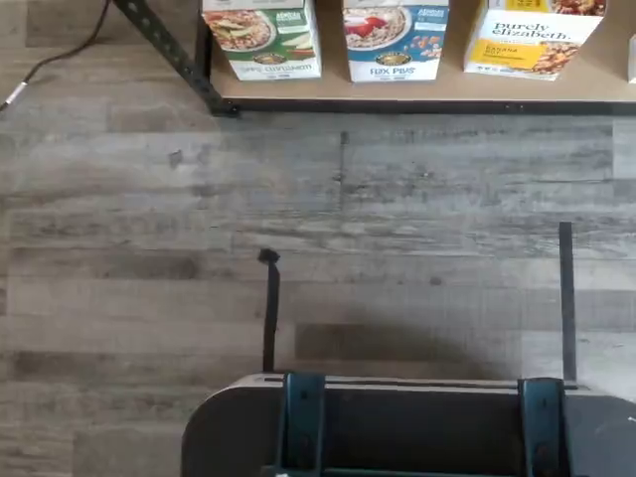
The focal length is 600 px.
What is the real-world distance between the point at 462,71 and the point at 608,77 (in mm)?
209

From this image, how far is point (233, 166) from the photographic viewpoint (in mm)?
997

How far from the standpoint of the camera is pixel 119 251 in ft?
3.31

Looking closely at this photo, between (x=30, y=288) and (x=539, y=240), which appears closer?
(x=539, y=240)

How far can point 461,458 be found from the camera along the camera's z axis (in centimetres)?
60.8

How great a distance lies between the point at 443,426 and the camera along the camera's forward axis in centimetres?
61.3

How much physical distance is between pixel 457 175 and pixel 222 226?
0.39 m

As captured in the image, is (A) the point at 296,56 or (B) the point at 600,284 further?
(B) the point at 600,284

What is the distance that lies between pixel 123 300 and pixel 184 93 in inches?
14.23

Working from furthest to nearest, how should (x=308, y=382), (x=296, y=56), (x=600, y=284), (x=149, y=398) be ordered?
(x=149, y=398) > (x=600, y=284) > (x=296, y=56) > (x=308, y=382)

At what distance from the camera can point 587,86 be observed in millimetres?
876

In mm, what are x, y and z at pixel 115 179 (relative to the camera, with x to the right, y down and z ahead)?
(-357, -118, 1019)

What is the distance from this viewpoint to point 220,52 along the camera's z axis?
3.040 ft

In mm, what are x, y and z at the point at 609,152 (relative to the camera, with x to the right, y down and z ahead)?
(440, -150, 938)

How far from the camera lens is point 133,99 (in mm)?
1026

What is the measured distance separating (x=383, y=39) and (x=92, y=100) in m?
0.54

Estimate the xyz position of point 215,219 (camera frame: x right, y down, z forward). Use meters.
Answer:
(-0.185, -0.050, 0.993)

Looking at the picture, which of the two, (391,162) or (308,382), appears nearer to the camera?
(308,382)

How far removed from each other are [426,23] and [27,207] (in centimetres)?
73.0

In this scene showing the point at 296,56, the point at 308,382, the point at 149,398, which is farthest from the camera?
the point at 149,398

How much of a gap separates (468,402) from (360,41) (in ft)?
1.52

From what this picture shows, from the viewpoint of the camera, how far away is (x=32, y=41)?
1.06 meters

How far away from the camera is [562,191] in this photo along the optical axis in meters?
0.94
